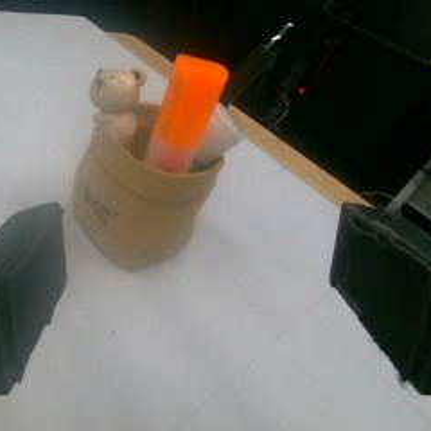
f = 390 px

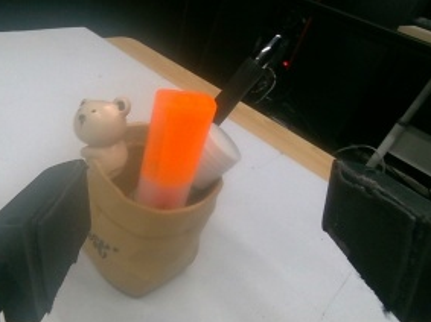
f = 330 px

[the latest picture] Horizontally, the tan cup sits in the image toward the left.
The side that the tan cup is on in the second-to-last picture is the left.
